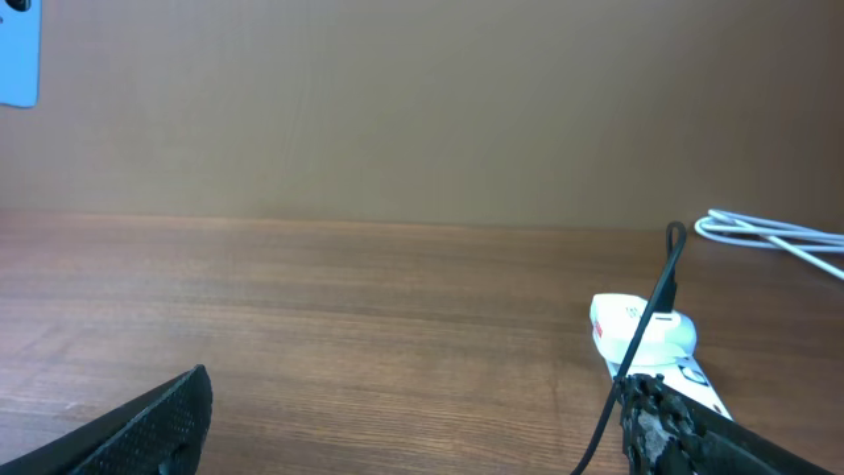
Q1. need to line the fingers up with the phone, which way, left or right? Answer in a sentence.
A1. With the gripper as reference, the phone sits to the left.

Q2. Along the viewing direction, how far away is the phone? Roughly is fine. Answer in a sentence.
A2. The photo places the phone at a depth of 229 mm.

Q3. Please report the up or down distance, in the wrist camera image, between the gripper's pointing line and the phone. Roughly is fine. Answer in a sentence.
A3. The gripper's vertical error to the phone, expressed in its own frame, is 79 mm up.

